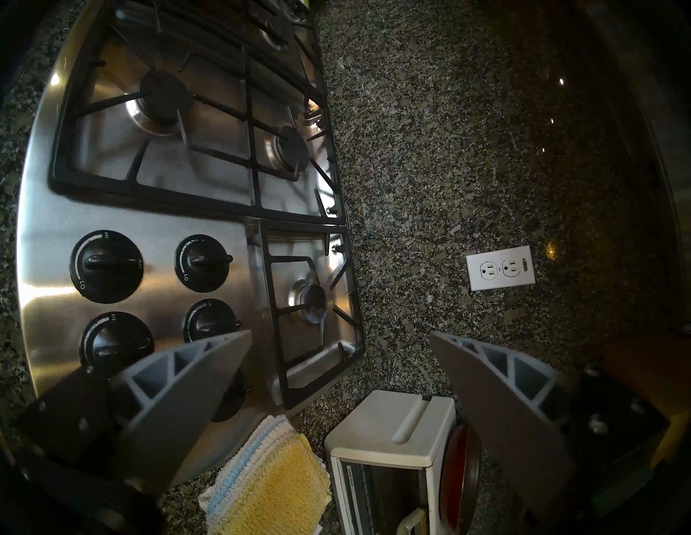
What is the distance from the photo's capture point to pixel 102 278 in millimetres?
204

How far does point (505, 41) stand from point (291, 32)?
44.8cm

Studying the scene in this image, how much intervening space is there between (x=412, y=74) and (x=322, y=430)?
0.742 m

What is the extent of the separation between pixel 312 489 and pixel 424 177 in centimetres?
55.6

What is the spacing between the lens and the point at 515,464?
0.060 metres

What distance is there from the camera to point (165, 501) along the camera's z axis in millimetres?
211

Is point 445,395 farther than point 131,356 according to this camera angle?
Yes

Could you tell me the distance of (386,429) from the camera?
1.397 ft

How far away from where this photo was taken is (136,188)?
9.03 inches

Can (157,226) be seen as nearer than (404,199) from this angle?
Yes

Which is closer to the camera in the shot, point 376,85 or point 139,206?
point 139,206

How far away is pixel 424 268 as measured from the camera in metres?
0.539

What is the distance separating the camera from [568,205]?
0.395 meters

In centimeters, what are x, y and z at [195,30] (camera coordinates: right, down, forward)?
(-21.0, -33.8, 30.5)

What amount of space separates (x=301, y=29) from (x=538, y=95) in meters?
0.538

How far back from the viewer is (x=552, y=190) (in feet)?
1.340

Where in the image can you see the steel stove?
(44, 209)

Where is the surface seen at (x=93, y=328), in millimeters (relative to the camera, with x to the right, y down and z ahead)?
(-217, 56, 194)
